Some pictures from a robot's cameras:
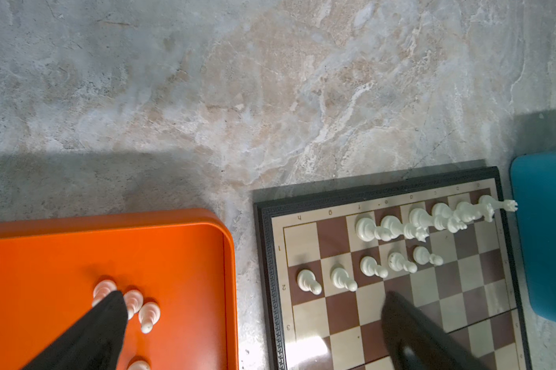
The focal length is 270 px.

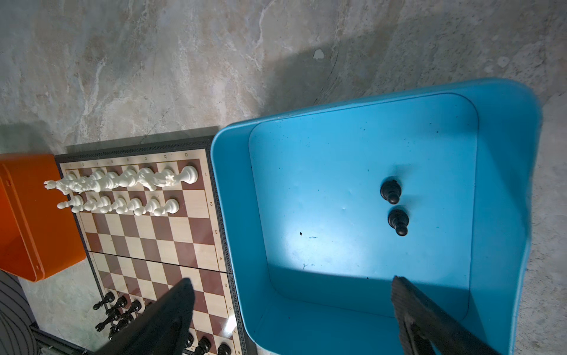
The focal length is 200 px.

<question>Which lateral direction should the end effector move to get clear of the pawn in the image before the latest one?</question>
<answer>right</answer>
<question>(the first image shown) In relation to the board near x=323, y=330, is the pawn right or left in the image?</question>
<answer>left</answer>
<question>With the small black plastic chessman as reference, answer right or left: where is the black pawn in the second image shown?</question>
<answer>right</answer>
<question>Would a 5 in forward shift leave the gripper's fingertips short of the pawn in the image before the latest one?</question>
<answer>No.</answer>
